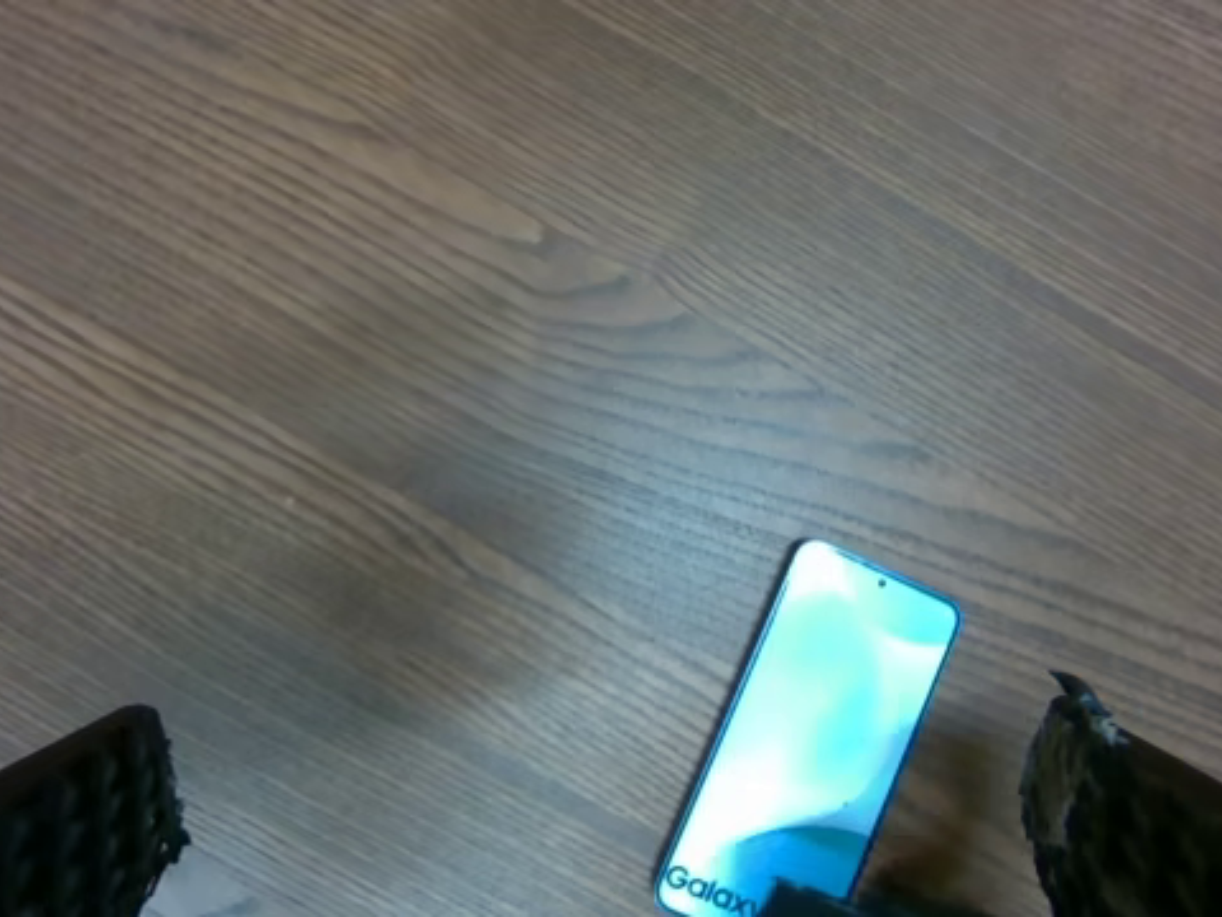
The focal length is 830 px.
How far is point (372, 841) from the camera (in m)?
0.32
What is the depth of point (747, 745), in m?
0.33
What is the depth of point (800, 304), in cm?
34.7
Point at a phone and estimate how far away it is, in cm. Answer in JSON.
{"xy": [859, 635], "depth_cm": 33.5}
